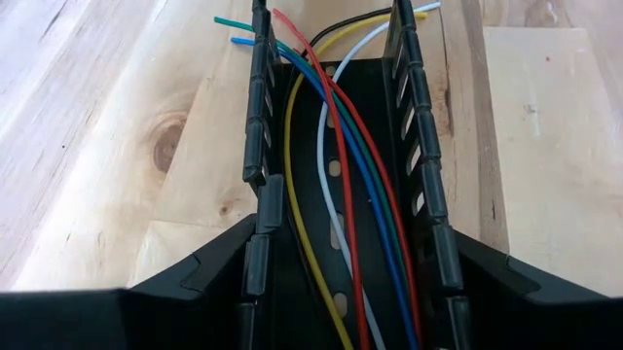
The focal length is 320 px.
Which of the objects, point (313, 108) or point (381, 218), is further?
point (313, 108)

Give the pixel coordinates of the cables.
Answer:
(348, 194)

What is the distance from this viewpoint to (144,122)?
14.2 centimetres

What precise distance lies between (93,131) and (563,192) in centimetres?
19.4

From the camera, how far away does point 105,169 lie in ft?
0.436

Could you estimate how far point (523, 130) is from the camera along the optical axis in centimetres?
12.4

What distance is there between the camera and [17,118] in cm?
14.9

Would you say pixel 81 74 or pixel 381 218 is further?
pixel 81 74

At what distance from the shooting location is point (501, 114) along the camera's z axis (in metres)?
0.128

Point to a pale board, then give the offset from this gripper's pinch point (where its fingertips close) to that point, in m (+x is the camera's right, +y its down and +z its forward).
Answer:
(545, 146), offset (0.079, -0.031, 0.011)

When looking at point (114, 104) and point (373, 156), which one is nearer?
point (373, 156)

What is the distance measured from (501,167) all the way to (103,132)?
16.8 cm

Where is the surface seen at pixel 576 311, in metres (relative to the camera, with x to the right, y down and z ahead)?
(0.040, 0.021, 0.048)

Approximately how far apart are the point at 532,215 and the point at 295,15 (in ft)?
0.460

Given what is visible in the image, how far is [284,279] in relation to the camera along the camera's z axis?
9.9 centimetres

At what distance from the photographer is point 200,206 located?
122 mm

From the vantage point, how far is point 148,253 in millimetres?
116

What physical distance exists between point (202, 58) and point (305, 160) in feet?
0.273

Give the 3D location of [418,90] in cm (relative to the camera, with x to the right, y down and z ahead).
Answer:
(2.8, -2.4, 8.5)
